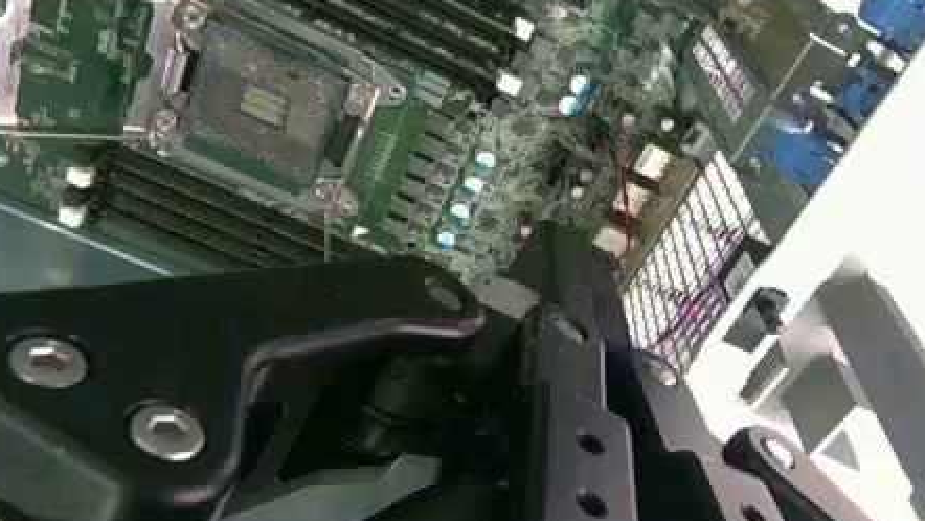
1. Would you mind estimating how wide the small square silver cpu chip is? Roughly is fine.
approximately 0.06 metres
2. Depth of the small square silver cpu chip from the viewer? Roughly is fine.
approximately 0.34 metres
